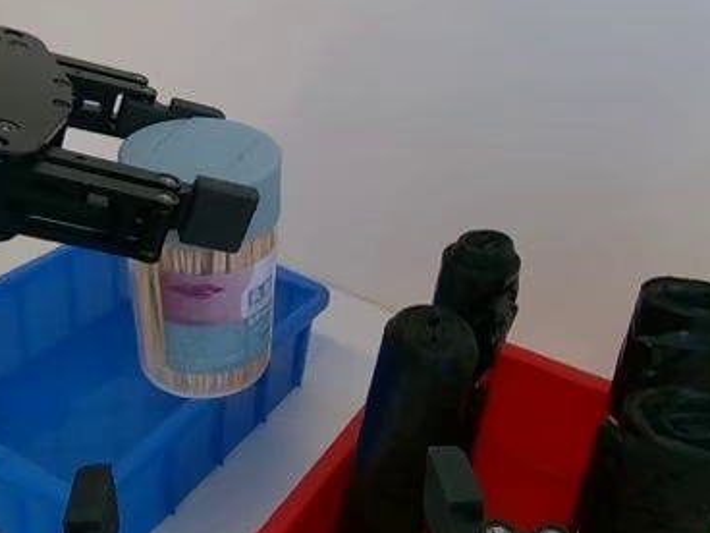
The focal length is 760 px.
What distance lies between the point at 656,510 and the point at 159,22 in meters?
0.53

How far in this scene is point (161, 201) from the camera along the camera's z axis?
18.4cm

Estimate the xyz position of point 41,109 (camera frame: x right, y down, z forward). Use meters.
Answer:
(-0.081, -0.041, 0.188)

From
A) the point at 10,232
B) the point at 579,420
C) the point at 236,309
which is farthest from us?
the point at 579,420

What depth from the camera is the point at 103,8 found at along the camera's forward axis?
64.7 centimetres

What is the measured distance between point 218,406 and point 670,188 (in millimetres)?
308

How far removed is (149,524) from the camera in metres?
0.39

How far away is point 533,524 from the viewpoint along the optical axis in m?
0.45

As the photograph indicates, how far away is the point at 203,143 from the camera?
8.97 inches

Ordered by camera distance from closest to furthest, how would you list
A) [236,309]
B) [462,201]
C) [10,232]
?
[10,232] → [236,309] → [462,201]

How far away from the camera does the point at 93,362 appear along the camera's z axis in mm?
511

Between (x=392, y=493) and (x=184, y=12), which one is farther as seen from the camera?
(x=184, y=12)

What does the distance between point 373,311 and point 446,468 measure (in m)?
0.47

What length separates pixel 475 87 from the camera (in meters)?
0.53

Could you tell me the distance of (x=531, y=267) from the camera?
56.2 centimetres

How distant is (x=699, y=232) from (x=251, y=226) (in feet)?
1.21

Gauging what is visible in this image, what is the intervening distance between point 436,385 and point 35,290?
303 mm

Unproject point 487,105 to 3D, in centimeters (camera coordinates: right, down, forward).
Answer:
(8.9, -11.0, 52.9)

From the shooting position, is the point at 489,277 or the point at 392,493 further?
the point at 489,277

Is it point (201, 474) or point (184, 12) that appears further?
point (184, 12)

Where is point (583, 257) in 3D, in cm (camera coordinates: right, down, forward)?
(15.4, -0.6, 54.1)

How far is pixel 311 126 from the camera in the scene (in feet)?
1.96

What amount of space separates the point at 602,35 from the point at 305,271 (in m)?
0.30
